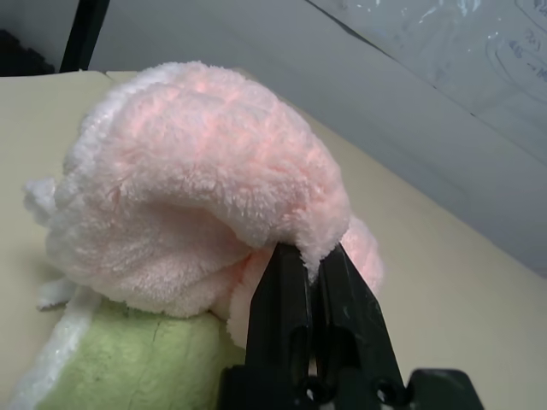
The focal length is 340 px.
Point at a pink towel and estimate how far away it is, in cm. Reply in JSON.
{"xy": [192, 171], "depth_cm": 8.9}
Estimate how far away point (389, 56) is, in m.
1.23
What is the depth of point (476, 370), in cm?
33.3
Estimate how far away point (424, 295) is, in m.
0.41
